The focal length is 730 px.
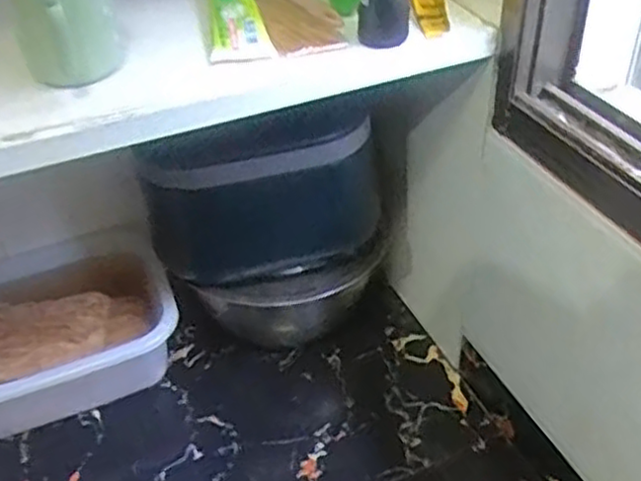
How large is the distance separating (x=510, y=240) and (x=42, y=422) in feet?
1.821

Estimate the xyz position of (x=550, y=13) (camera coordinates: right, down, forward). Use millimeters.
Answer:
(186, -184, 586)

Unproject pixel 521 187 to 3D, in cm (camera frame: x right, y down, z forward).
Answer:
(18.6, -4.9, 67.0)

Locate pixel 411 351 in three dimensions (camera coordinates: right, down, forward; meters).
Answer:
(0.117, 0.142, 0.938)

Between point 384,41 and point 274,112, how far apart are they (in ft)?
0.353

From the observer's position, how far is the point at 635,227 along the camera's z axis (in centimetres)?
58.3

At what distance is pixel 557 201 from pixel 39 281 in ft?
2.079

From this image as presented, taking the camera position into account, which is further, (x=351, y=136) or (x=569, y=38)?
(x=351, y=136)

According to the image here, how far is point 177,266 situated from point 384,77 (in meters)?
0.355

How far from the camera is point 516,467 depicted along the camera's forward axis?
2.649 feet

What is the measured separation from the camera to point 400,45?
0.596m

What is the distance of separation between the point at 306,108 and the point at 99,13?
0.176 metres

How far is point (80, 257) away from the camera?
91.8 centimetres

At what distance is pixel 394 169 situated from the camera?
31.29 inches

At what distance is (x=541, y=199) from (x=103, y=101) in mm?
382

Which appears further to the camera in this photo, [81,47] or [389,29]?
[389,29]

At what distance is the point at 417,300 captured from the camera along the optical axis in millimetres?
915

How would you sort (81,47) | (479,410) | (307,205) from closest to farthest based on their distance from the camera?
(81,47)
(307,205)
(479,410)

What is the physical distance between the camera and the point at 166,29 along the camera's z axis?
588 millimetres

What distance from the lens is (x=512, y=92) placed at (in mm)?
626

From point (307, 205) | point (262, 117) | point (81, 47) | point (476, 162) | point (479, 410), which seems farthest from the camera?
point (479, 410)

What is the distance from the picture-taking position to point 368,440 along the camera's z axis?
850mm

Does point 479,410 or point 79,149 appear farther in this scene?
point 479,410
